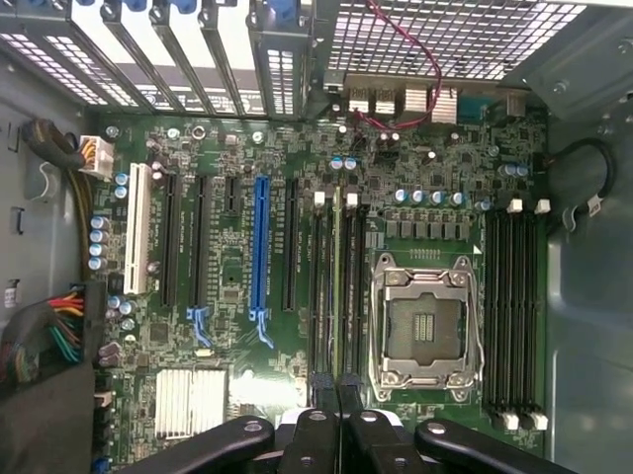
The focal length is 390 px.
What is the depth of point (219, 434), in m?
0.10
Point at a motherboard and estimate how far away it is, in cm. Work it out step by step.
Position in the image: (269, 256)
Edges: (109, 291), (542, 285)
Apparent size = √((542 − 109)² + (291 − 285)²) = 433 px
Physical size ≈ 30.4 cm
Depth = focal length × physical size ÷ apparent size = 390 × 30.4 ÷ 433 = 27.4 cm
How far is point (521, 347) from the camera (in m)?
0.28
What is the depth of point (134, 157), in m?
0.27
